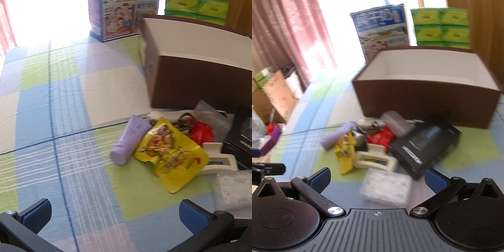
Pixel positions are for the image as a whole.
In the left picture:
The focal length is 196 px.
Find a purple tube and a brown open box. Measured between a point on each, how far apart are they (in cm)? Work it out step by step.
Purple tube: at (130, 139), depth ≈ 31.4 cm
Brown open box: at (211, 89), depth ≈ 32.5 cm
Difference in the image plane ≈ 18.7 cm
Depth difference = 32.5 − 31.4 = 1.1 cm
Total distance = √(difference in the image plane² + depth difference²) = √(18.7² + 1.1²) = 18.7 cm
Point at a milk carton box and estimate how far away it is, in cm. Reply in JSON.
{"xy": [120, 12], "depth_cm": 47.2}
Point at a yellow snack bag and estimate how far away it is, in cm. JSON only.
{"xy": [170, 154], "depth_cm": 28.4}
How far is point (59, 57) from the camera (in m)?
0.488
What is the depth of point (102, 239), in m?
0.247
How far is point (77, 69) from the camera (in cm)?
45.5
